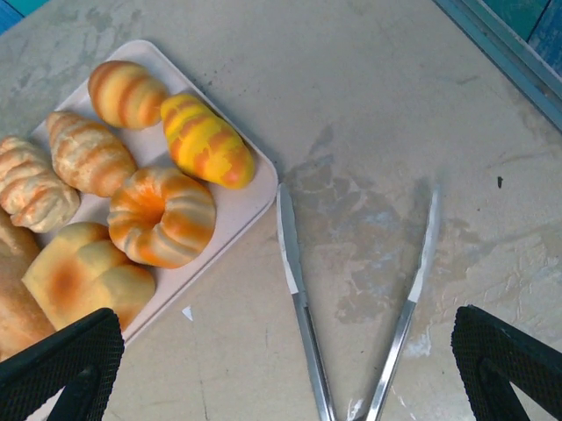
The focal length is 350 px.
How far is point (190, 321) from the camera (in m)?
0.307
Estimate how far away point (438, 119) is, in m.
0.294
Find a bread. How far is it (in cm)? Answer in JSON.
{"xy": [24, 324], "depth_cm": 29.6}
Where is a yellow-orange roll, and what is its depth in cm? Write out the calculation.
Position in the image: (127, 96)
Opposite edges: (88, 83), (159, 105)
Size in the image = √((159 - 88)² + (105 - 83)²) = 74 px
True size ≈ 7.2 cm
Depth = focal length × true size / size in the image = 350 × 7.2 / 74 = 34.1 cm
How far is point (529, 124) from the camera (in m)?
0.275
